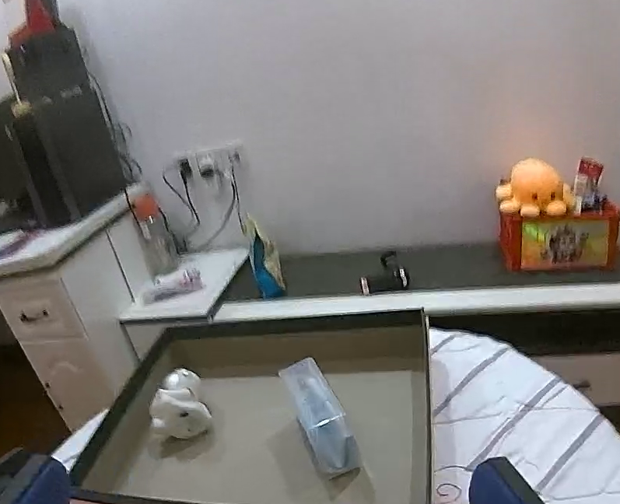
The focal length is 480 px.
Need depth of point x=453, y=472 from the camera.
33.2 cm
Distance of point x=436, y=106 from the lens?
128.8 cm
How far does the camera sit from point x=589, y=54?
111.7 cm
Point x=451, y=20 and point x=1, y=389: which of them is farther from the lens?
point x=1, y=389
Estimate how far point x=436, y=106 lies from point x=34, y=18 in the physical scene.
118.7 cm
Where along the depth axis is point x=187, y=292, counting from the camera?
136.4 cm
Estimate how far from the lens point x=34, y=18 is.
112.7 cm
